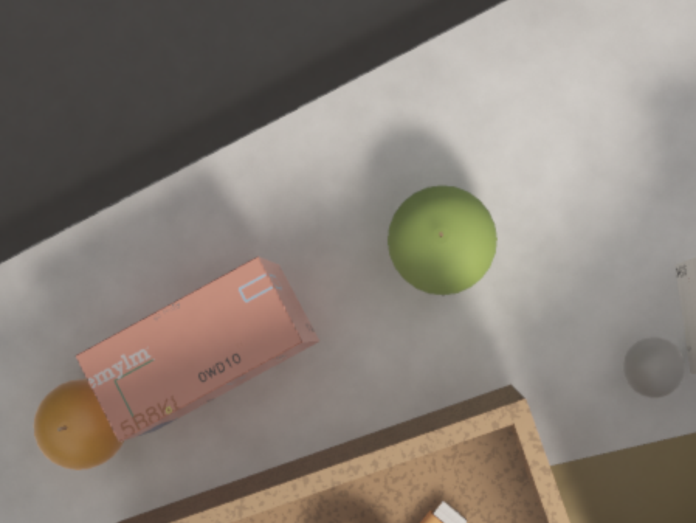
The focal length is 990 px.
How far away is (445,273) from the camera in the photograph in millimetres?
659

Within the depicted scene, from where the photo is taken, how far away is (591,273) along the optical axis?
0.709m

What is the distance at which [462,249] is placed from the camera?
25.75 inches

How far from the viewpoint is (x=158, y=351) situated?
2.172 ft

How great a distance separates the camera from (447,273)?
0.659 metres
